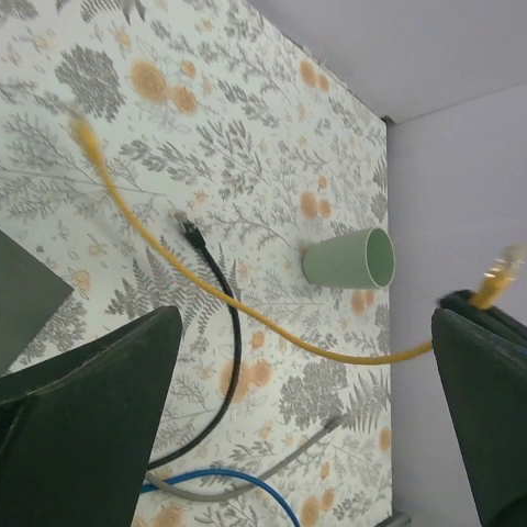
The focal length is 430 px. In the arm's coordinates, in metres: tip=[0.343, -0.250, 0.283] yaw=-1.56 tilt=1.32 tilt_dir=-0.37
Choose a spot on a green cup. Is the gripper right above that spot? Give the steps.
Green cup: pixel (352, 260)
Where the gripper would land: (11, 343)
Error right in the picture ≈ 0.321 m
Error up in the picture ≈ 0.116 m
Picture right, in the arm's axes = (cos(yaw), sin(yaw)) = (cos(-1.56), sin(-1.56)) = (0.011, -1.000)
Picture up, in the arm's axes = (-sin(yaw), cos(yaw)) = (1.000, 0.011)
Move = error right × picture right + error up × picture up = 0.321 × (0.011, -1.000) + 0.116 × (1.000, 0.011) = (0.120, -0.320) m
New position = tip + move = (0.343, -0.250) + (0.120, -0.320) = (0.463, -0.570) m
Length of the move = √(0.120² + (-0.320)²) = 0.342 m
Lined up (within 0.02 m)? 0.342 ≥ 0.02, so no
